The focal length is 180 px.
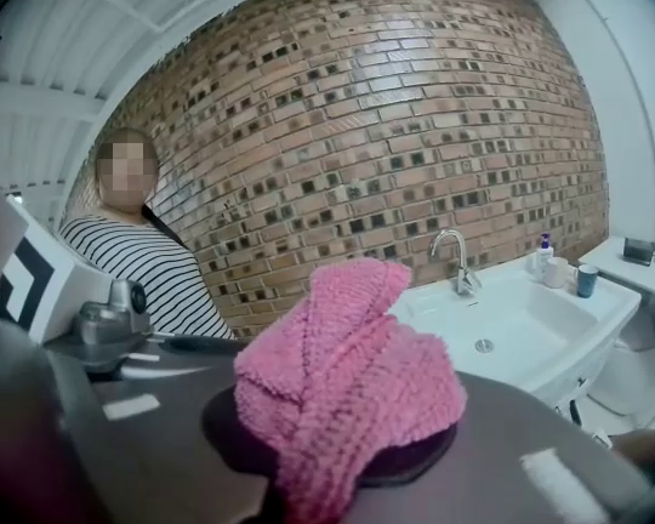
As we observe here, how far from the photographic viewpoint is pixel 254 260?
2.406 feet

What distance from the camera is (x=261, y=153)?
0.604m

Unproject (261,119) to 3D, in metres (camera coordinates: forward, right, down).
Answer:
(0.565, -0.250, -0.536)

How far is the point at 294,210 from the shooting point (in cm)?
65.2

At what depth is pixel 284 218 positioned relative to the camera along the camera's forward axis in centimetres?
66.6

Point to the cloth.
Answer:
[342,379]

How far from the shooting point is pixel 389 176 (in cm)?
57.2

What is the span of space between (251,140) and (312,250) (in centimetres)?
48.8

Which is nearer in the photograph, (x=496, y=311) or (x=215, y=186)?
(x=496, y=311)

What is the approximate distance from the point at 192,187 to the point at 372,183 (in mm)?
767

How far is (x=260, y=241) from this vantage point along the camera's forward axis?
0.707 meters

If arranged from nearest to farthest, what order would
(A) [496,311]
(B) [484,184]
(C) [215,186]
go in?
1. (A) [496,311]
2. (B) [484,184]
3. (C) [215,186]

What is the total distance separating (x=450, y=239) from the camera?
0.601 meters

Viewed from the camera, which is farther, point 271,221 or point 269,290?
point 269,290

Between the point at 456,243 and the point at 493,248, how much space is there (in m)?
0.176

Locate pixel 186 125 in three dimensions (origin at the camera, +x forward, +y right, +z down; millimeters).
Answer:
(596, -648, -622)

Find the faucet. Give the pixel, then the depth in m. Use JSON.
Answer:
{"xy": [465, 282], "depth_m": 0.552}

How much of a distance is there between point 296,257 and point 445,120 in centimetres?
75.5

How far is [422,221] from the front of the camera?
0.599 metres
